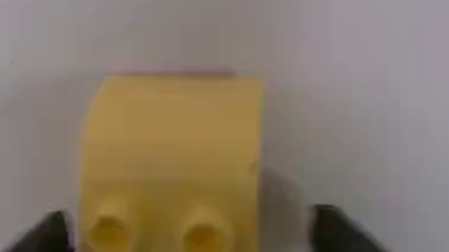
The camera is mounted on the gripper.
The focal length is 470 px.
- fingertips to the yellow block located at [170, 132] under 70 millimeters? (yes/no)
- Yes.
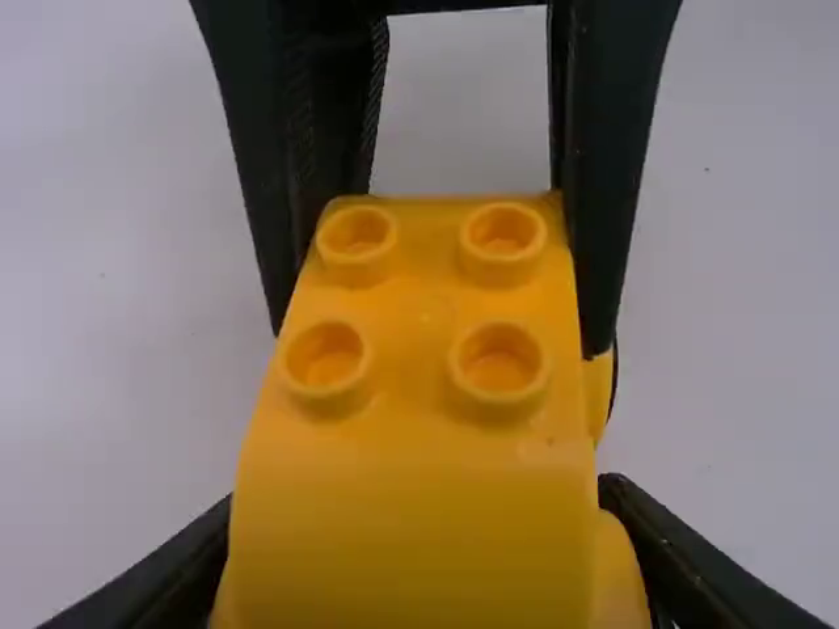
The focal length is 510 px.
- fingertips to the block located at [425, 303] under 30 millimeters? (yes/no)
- No.
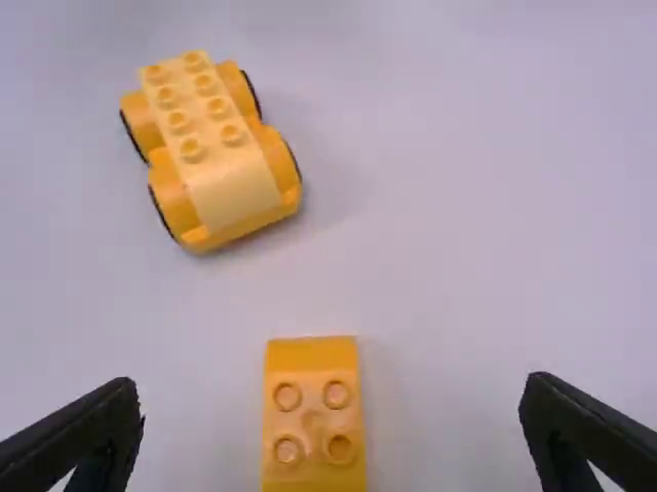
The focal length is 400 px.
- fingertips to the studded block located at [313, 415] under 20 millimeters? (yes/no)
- No.
